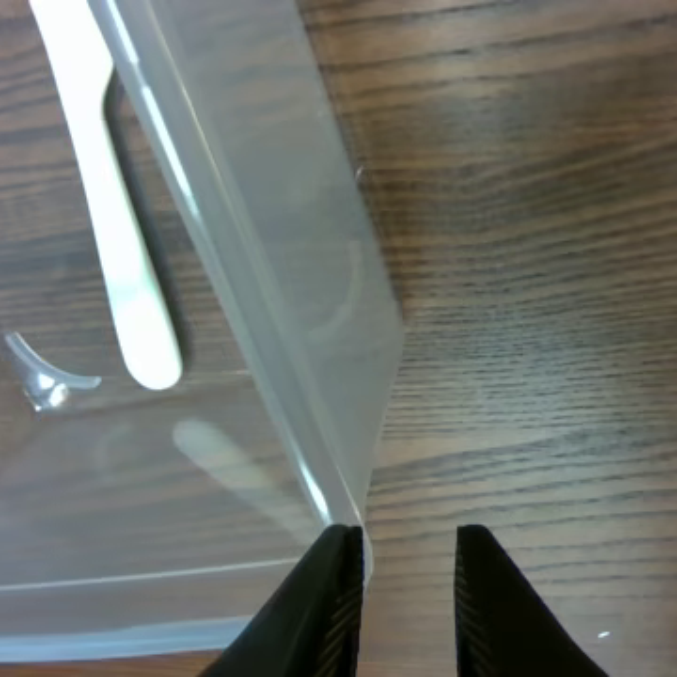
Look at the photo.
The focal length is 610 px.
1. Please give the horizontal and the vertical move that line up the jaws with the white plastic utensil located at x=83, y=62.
Shift it 3.5 inches to the left and 2.8 inches up.
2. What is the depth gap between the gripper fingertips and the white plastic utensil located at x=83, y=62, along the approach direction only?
Around 4.6 inches forward.
